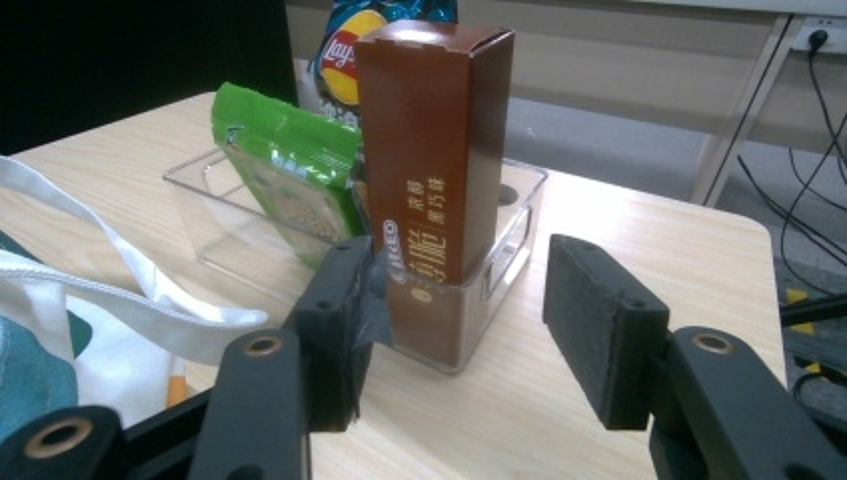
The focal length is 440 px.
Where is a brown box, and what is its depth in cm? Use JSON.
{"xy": [434, 67], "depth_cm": 16.9}
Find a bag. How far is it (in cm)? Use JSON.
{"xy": [98, 355], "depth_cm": 23.2}
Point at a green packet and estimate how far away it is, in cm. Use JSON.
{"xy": [290, 149], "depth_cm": 22.9}
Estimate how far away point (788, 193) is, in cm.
168.2
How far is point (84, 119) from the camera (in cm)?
120.4
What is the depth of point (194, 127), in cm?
58.8
